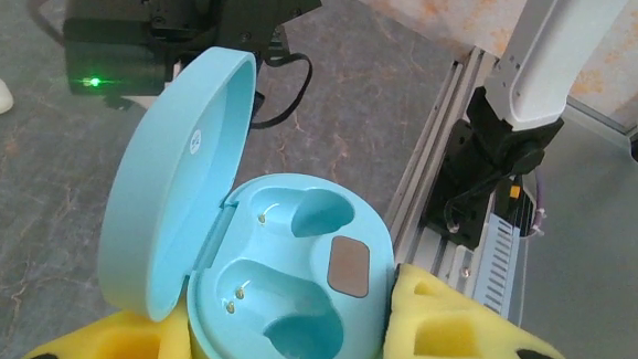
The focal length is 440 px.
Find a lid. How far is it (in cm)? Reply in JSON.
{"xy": [158, 226], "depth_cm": 5.9}
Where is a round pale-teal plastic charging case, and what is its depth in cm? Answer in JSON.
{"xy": [283, 335], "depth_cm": 8.1}
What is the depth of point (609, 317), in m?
0.486
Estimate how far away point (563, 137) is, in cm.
67.1
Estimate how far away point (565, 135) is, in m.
0.674
